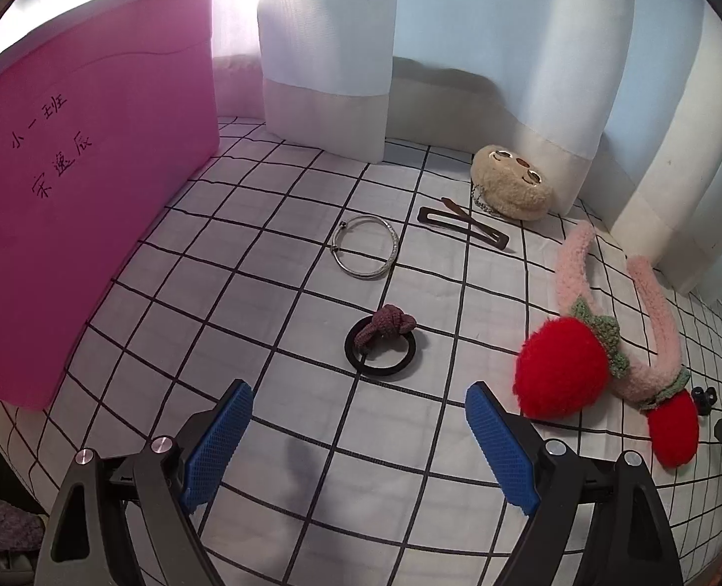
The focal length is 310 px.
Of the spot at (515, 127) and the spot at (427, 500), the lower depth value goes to the spot at (427, 500).
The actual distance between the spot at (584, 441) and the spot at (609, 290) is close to 13.8 centimetres.
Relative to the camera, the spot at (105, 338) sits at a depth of 15.0 centimetres.
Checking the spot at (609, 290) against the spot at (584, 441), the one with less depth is the spot at (584, 441).
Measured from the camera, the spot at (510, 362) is 16.2 centimetres away.
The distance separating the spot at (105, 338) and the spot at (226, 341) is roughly 9.5 centimetres.
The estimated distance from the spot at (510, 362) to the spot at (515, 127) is 21.0 centimetres.
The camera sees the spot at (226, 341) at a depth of 15.9 centimetres.
